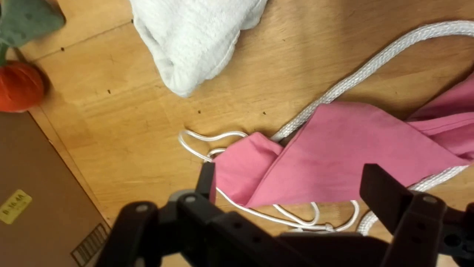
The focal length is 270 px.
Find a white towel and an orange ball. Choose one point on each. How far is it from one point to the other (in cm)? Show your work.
White towel: at (188, 29), depth ≈ 25.2 cm
Orange ball: at (22, 86), depth ≈ 38.5 cm
Difference in the image plane ≈ 26.1 cm
Depth difference = 38.5 - 25.2 = 13.3 cm
Total distance = √(difference in the image plane² + depth difference²) = √(26.1² + 13.3²) = 29.3 cm
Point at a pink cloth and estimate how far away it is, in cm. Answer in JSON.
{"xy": [351, 135], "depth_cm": 30.6}
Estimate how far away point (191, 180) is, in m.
0.44
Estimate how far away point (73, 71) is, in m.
0.41
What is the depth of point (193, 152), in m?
0.38
